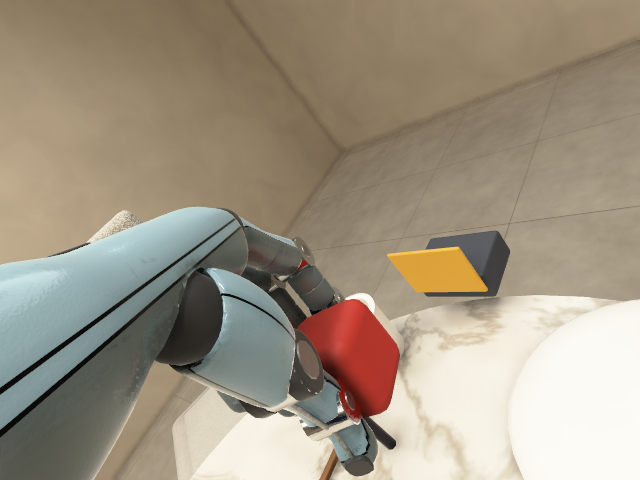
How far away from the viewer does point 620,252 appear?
1421 mm

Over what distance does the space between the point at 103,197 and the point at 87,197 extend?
87 mm

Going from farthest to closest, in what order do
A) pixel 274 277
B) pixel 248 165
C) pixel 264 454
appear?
1. pixel 248 165
2. pixel 264 454
3. pixel 274 277

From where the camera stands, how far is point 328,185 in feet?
11.74

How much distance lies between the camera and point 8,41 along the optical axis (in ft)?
7.59

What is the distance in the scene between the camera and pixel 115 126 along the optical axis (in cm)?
263.5

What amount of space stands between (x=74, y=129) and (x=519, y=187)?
2493 mm

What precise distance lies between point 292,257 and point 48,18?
10.024 feet

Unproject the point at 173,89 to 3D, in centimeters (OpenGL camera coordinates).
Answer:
(-102.2, 105.0, -291.2)

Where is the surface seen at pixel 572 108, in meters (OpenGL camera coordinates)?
(1.309, 0.681, -2.163)

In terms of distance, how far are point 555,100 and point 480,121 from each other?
460 millimetres

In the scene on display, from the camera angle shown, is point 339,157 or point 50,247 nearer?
point 50,247

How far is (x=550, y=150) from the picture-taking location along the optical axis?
2036 millimetres

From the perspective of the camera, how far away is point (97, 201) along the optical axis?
252.2 centimetres

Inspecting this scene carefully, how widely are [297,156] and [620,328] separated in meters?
3.27

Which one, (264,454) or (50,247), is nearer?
(264,454)

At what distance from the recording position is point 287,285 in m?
2.77

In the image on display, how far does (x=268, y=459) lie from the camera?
682 millimetres

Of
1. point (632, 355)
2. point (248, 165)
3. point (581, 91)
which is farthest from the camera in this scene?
point (248, 165)

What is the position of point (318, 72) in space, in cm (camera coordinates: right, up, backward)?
(-1.2, 135.6, -337.9)

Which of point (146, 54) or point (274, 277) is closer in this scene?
point (274, 277)

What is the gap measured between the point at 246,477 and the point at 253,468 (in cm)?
1.7

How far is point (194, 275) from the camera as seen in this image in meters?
0.11
